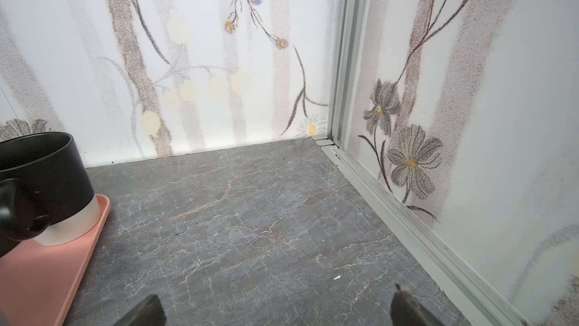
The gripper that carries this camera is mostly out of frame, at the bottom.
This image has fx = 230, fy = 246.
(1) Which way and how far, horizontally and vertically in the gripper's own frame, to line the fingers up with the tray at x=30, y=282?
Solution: Aligning the claw with the tray at x=30, y=282 in the end effector's frame takes 24.6 cm to the left and 10.7 cm down.
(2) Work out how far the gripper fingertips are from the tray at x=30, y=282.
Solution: The fingertips are 28.8 cm from the tray at x=30, y=282.
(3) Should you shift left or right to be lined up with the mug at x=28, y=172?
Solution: Left, as far as I can tell.
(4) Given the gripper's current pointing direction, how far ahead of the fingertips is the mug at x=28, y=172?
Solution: Roughly 14.0 cm.
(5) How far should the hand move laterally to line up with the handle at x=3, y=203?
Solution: 23.7 cm to the left or so.
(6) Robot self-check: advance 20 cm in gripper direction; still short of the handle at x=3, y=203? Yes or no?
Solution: no
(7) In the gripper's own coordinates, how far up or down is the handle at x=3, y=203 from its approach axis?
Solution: The up/down offset of the handle at x=3, y=203 from the tool axis, in the gripper's frame, is 2.3 cm down.
